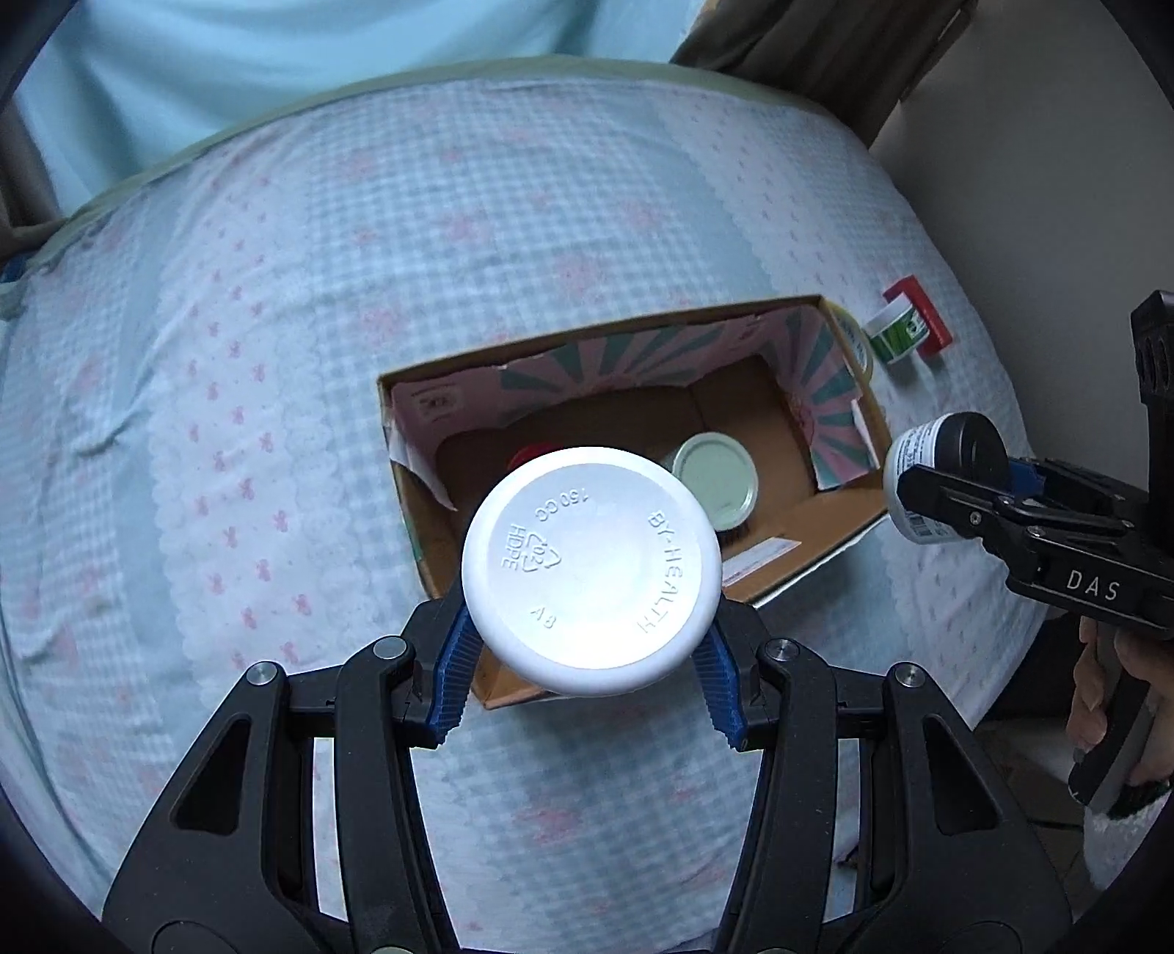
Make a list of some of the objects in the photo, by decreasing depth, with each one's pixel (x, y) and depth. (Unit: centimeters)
- red object: [940, 337]; 42.5 cm
- tape roll: [860, 347]; 39.0 cm
- cardboard box: [783, 379]; 36.7 cm
- light green jar: [715, 467]; 30.7 cm

